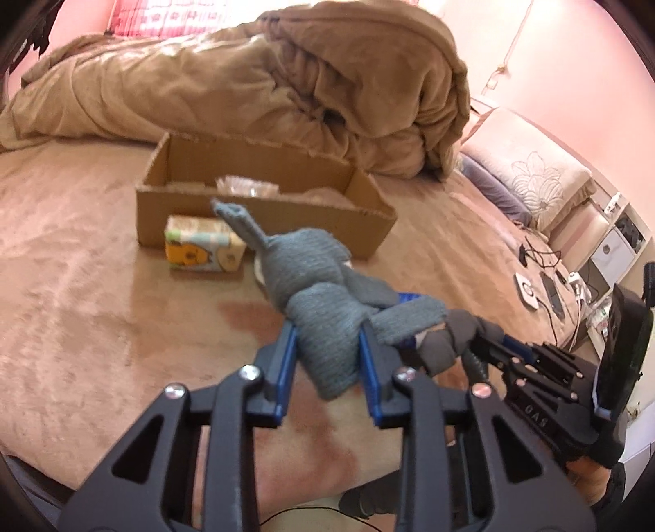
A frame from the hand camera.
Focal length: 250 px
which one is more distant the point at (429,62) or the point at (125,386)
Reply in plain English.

Of the pair the point at (429,62) and the point at (125,386), the one farther out is the point at (429,62).

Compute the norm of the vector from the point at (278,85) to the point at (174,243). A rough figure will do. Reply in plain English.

The 3D distance between the point at (278,85) and the point at (174,243) comes to 35 centimeters.

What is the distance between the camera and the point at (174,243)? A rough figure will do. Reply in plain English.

Relative to the camera, the point at (174,243) sits at a depth of 16 centimeters.

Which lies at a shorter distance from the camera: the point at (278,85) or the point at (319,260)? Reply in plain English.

Between the point at (319,260) and the point at (278,85), the nearer to the camera turns out to be the point at (319,260).

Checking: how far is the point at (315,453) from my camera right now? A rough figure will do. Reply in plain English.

The estimated depth of the point at (315,453) from the camera is 14 centimeters.

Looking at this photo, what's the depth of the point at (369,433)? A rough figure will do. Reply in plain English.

The point at (369,433) lies at roughly 17 centimeters from the camera.

